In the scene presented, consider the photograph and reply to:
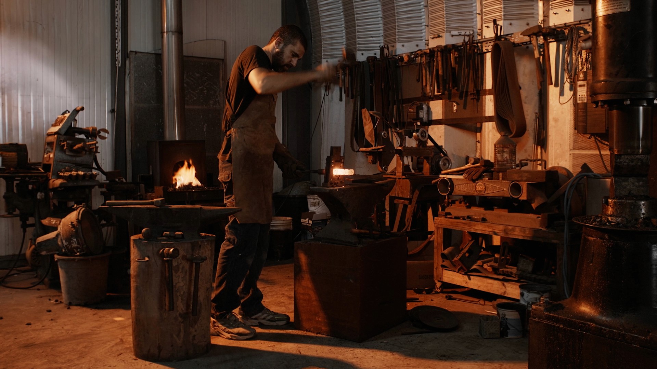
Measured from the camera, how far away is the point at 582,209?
14.1 feet

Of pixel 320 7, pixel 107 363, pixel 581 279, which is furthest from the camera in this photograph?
pixel 320 7

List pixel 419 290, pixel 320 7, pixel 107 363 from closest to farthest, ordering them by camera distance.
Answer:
pixel 107 363 < pixel 419 290 < pixel 320 7

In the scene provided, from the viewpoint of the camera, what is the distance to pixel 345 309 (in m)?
3.30

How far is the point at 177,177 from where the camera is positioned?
19.1ft

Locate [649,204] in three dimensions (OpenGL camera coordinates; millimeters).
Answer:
(1366, -85, -2361)

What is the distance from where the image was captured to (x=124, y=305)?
167 inches

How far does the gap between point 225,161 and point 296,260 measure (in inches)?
30.5

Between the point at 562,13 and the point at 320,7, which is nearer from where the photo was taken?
the point at 562,13

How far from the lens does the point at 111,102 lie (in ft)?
20.5

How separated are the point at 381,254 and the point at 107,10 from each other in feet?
15.1

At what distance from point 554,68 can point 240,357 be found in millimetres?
3528

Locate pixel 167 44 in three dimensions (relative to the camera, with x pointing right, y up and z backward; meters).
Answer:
(-1.78, 1.54, -6.13)

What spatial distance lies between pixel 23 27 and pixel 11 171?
180 cm

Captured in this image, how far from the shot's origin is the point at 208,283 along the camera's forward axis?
304cm

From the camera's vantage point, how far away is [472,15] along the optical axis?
550 cm

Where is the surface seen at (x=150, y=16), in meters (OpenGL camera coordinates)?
(-2.06, 1.95, -6.43)

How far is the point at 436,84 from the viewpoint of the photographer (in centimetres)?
571

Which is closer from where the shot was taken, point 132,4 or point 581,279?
point 581,279

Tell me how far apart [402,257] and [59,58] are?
4.49m

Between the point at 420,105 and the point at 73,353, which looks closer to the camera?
the point at 73,353

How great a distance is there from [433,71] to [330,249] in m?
3.00

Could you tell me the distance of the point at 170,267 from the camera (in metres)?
2.84
